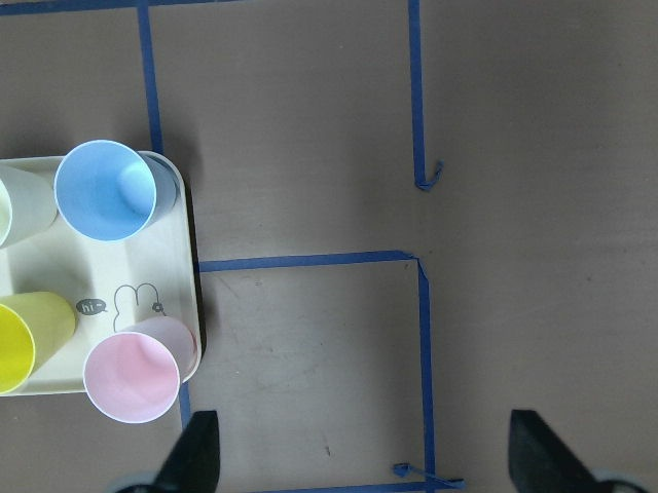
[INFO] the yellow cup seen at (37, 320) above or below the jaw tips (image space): Above.
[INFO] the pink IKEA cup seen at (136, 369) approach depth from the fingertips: 275 mm.
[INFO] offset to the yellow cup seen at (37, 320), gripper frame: Left by 255 mm / down by 28 mm / forward by 225 mm.
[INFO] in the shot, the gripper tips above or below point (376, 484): Above.
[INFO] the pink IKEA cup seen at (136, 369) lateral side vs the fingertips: Left.
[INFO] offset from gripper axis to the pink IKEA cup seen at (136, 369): Left by 197 mm / down by 87 mm.
